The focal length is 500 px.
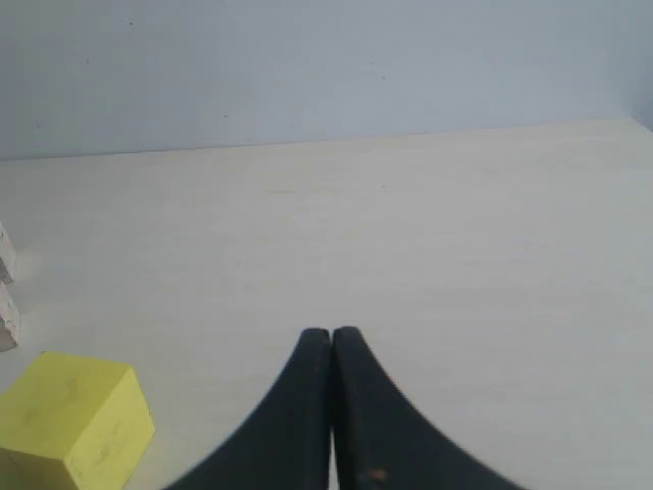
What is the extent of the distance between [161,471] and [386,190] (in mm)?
358

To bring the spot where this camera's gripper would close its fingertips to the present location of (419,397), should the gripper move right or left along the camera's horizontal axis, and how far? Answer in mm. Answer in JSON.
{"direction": "right", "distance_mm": 60}

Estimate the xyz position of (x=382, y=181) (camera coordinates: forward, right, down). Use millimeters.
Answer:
(576, 66, -51)

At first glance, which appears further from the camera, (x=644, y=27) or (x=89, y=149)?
(x=89, y=149)

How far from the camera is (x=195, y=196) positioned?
0.57 m

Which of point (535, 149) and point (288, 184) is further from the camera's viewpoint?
point (535, 149)

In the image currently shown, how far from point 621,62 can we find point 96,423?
0.68 m

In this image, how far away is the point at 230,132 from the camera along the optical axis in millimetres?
673

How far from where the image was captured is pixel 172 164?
2.111ft

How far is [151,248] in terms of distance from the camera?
48.9cm

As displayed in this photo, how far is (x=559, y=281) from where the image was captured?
416mm

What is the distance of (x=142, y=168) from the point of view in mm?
637

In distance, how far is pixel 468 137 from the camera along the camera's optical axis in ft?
2.17

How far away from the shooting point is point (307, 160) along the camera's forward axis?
0.63 meters

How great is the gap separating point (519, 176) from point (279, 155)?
292 millimetres

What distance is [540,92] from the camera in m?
0.65

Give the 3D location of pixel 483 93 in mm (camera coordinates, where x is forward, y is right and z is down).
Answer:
(649, 204, -169)

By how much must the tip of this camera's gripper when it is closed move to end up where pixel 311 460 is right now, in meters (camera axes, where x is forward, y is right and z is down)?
(-0.053, -0.003, -0.002)

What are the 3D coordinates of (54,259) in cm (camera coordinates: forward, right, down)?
(48.3, -25.7, 3.3)

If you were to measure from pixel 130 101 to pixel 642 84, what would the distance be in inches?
25.72

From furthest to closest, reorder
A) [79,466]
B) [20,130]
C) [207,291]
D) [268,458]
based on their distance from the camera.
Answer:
1. [20,130]
2. [207,291]
3. [79,466]
4. [268,458]

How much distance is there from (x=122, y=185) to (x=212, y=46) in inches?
7.79

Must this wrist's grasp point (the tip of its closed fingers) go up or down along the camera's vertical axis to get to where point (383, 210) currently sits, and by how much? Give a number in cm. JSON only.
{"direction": "up", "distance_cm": 4.9}

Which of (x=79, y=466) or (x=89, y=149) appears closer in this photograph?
(x=79, y=466)

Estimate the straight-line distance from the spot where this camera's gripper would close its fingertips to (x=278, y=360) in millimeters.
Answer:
252

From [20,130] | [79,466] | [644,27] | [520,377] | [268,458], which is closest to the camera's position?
[268,458]

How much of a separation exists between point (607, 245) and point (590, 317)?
0.341ft
